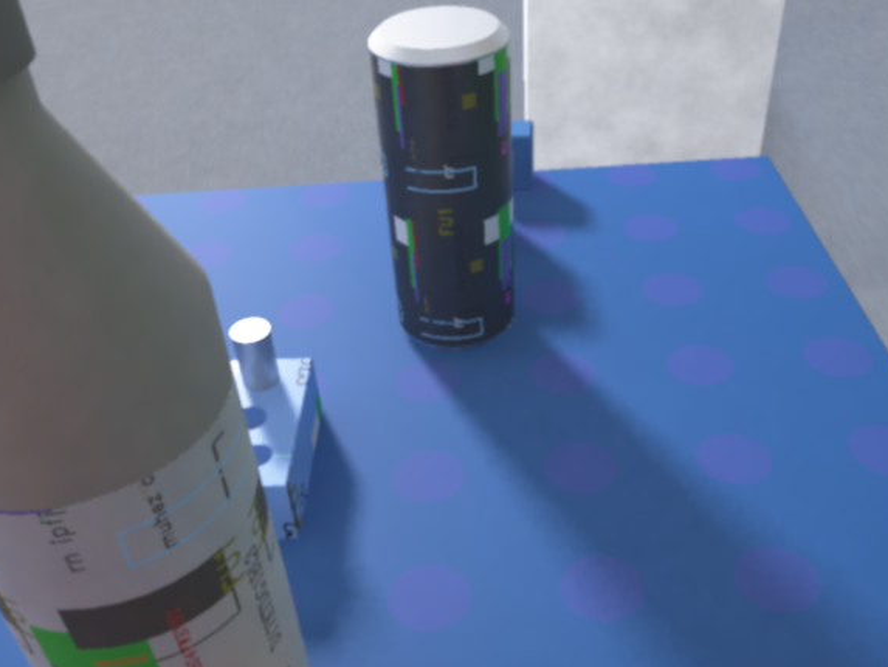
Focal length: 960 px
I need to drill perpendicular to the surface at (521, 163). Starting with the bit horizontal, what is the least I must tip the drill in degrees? 0 degrees
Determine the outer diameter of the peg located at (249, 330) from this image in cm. 1.5 cm
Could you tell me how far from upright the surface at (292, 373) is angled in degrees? 90 degrees
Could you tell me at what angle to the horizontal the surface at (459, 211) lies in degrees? 90 degrees
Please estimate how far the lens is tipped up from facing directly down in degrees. 54 degrees
